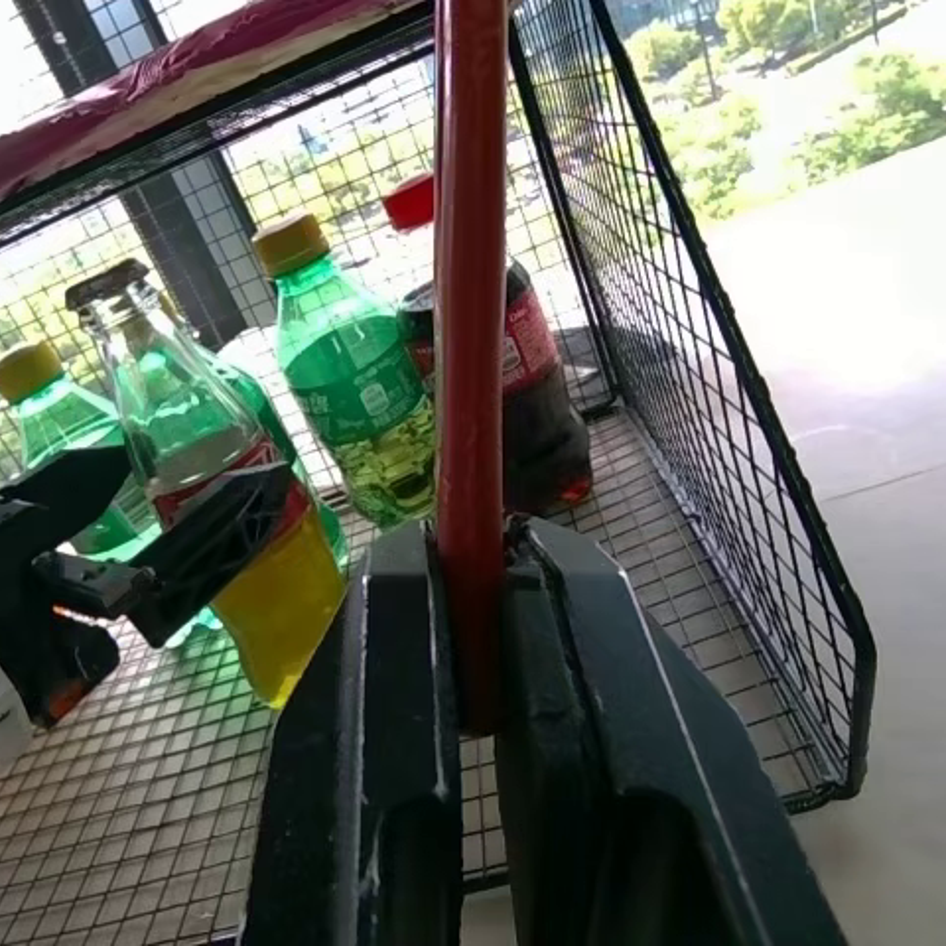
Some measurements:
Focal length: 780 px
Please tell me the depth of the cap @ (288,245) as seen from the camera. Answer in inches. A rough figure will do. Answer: 13 inches.
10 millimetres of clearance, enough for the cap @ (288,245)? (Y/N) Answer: N.
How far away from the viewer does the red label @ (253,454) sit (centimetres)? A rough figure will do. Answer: 27 centimetres.
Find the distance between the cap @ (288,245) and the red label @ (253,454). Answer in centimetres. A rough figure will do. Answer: 11 centimetres.
